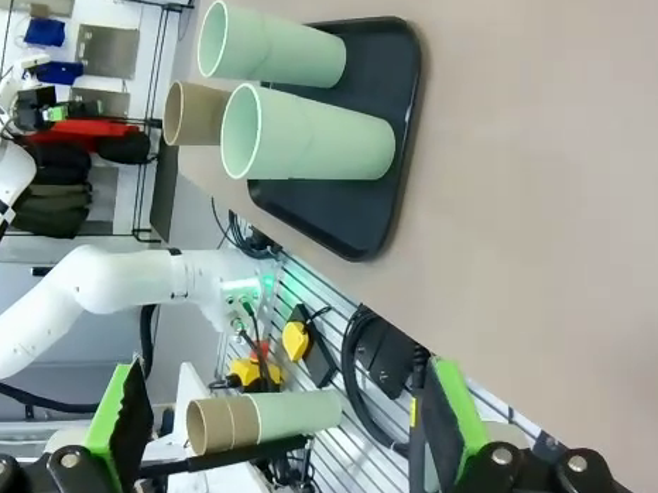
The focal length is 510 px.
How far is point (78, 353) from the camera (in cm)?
413.4
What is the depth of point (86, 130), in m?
3.79
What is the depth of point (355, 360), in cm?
78.7
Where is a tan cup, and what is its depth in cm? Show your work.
Pixel: (194, 106)
Opposite edges: (188, 144), (200, 84)
Size in the image = sqrt((200 - 188)**2 + (144 - 84)**2) = 61 px
Real size ~ 7.9 cm
Depth = focal length * real size / size in the image = 510 * 7.9 / 61 = 66.0 cm
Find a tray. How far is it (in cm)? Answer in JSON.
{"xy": [348, 218], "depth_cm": 57.4}
